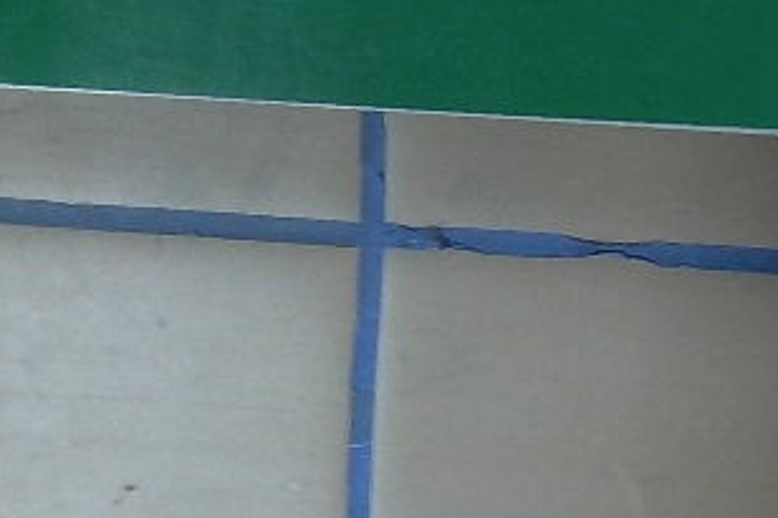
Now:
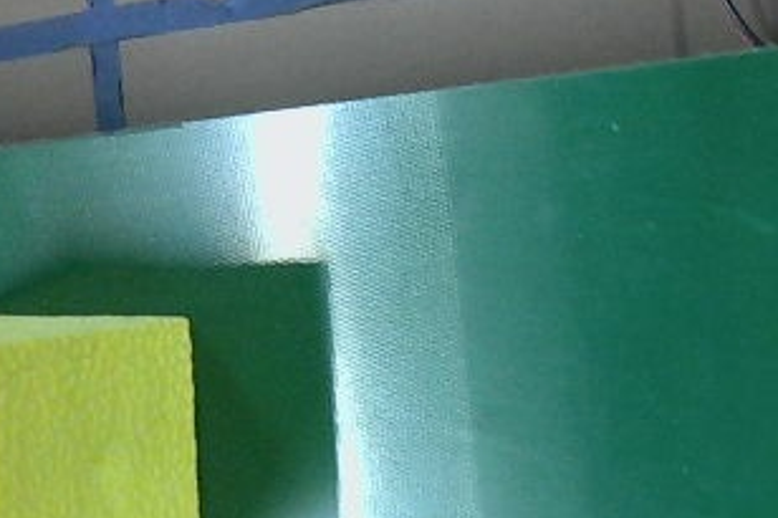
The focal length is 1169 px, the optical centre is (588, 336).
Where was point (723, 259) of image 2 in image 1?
out of view
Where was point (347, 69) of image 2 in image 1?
out of view
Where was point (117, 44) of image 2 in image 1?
out of view
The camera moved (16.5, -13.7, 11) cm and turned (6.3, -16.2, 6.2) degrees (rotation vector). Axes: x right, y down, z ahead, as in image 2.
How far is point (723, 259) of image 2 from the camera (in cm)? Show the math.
Match in image 1: out of view, so can't triangulate
Estimated depth ≈ 21.8 cm
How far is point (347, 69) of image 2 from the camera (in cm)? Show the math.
Match in image 1: out of view, so can't triangulate
Estimated depth ≈ 31.2 cm
